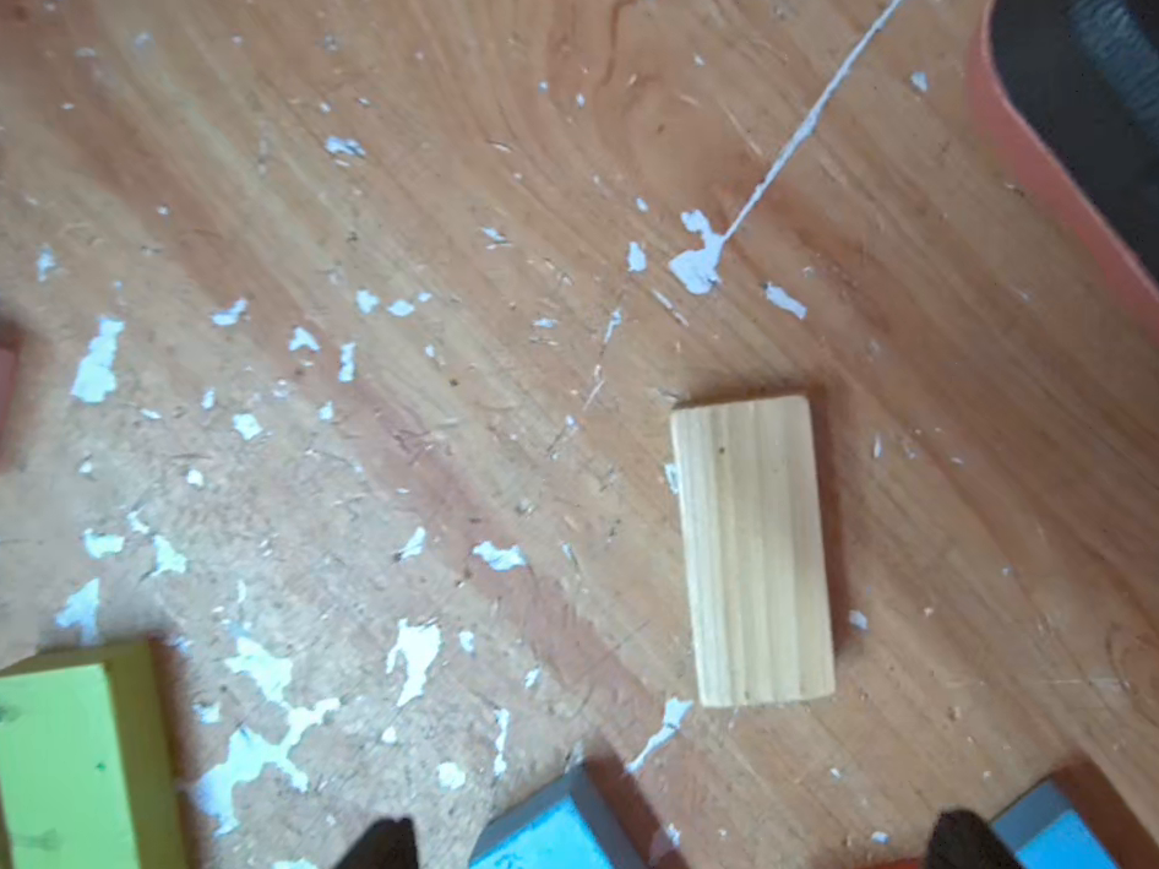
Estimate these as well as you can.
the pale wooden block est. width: 30 mm
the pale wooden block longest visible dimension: 61 mm
